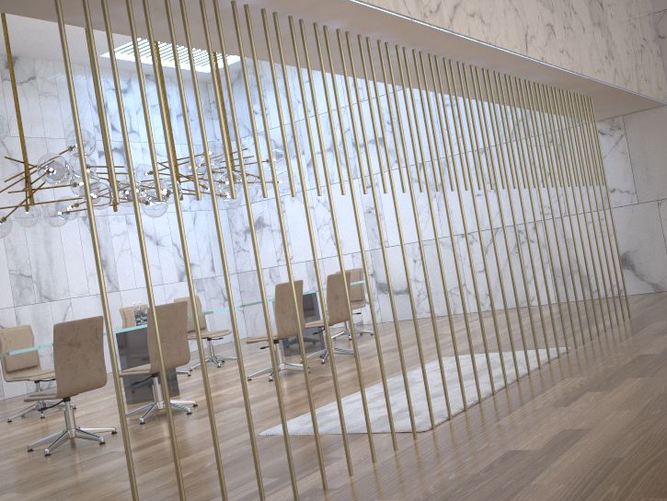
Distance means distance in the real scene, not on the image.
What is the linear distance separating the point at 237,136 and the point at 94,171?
13.7 ft

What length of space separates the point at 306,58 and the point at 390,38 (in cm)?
111

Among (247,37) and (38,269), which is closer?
(247,37)

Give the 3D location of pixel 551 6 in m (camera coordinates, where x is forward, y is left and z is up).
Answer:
(7.44, -1.95, 2.19)

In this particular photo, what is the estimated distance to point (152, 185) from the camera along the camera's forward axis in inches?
349

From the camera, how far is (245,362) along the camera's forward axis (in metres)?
10.9

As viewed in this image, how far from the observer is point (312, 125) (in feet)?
47.4

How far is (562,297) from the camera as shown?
1226cm

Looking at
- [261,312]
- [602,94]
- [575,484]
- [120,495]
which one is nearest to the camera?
[575,484]

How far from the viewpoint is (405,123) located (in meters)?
13.4

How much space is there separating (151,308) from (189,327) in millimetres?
8108

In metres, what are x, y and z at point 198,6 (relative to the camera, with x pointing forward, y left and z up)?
(4.13, 0.69, 1.24)

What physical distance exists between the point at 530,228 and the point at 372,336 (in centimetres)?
295

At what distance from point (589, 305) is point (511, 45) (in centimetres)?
577

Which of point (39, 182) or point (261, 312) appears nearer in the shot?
point (39, 182)

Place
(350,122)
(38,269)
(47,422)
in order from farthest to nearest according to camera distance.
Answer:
(350,122) → (38,269) → (47,422)

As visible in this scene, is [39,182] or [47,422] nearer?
[47,422]

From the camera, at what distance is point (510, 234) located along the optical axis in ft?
41.4

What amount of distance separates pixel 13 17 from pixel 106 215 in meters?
3.63

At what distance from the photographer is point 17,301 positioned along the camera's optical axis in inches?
453

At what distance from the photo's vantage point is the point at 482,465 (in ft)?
13.3

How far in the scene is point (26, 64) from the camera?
1222cm

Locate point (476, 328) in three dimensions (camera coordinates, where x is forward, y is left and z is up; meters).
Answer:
(10.60, -1.82, -1.00)
